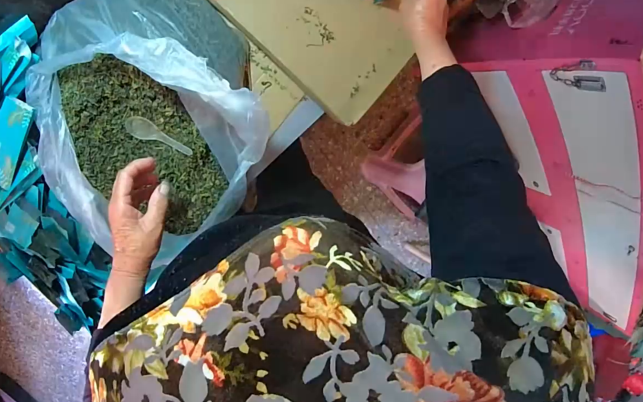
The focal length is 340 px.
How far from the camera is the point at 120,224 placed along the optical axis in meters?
0.32

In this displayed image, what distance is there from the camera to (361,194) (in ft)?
4.26

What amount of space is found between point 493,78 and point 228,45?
0.70 metres

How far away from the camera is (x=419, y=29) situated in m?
0.40

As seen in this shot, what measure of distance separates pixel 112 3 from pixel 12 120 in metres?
0.22

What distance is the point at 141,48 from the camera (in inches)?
12.07

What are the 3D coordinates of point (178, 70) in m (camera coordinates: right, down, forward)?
(-0.154, -0.139, 0.323)

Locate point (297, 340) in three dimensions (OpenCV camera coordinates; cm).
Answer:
(-1.1, 7.8, 17.7)

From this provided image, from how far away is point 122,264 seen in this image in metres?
0.32

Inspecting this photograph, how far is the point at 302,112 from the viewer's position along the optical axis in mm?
573

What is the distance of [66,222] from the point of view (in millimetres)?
417

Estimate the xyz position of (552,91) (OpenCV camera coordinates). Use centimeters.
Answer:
(103.1, -42.7, 117.0)

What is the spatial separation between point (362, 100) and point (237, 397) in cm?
52.2

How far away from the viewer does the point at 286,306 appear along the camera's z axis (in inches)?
7.52

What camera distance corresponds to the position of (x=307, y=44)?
54.1 centimetres

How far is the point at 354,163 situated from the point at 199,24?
877 millimetres
